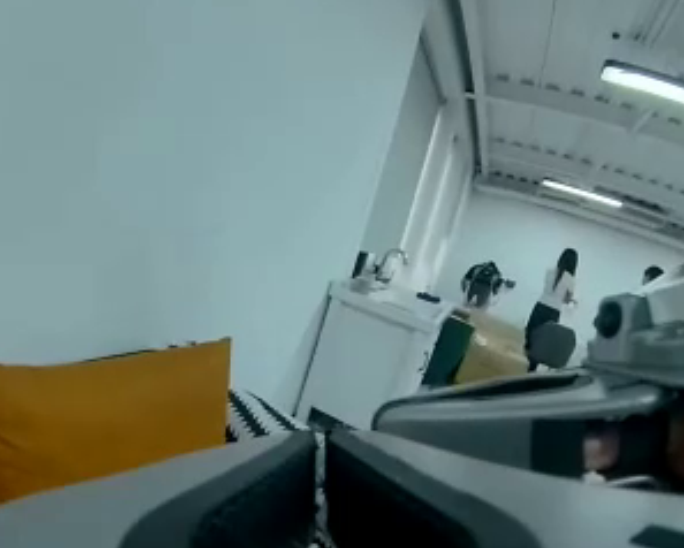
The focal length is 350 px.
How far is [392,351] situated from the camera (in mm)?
1492

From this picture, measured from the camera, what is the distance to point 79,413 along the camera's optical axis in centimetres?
43.0

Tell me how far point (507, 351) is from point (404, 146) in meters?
1.955

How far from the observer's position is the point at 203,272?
864mm

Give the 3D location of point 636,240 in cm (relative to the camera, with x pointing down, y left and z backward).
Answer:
(-50.5, -475.8, -470.6)

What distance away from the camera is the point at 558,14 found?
1.834 meters

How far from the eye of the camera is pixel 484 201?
566.1cm

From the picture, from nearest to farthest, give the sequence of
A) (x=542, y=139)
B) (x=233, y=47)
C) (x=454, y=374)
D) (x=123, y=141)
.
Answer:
(x=123, y=141)
(x=233, y=47)
(x=454, y=374)
(x=542, y=139)

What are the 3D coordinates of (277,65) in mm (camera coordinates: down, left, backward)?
(-571, 171, -849)

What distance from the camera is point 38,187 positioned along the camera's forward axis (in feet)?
1.449

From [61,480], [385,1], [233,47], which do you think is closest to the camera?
[61,480]

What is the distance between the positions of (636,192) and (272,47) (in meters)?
5.233

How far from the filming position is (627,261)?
4.768m

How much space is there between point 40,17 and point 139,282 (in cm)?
54.1

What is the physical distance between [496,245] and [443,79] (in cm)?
350.9

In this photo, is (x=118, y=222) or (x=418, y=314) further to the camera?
(x=418, y=314)

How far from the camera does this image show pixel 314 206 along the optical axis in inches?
49.84

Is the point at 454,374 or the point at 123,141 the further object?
the point at 454,374

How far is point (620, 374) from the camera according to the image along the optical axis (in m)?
0.130

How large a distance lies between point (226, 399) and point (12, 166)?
0.636m

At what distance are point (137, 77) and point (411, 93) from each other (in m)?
2.185

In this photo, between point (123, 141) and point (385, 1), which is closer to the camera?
point (123, 141)

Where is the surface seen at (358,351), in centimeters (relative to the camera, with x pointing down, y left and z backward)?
(34.9, -7.4, -155.1)
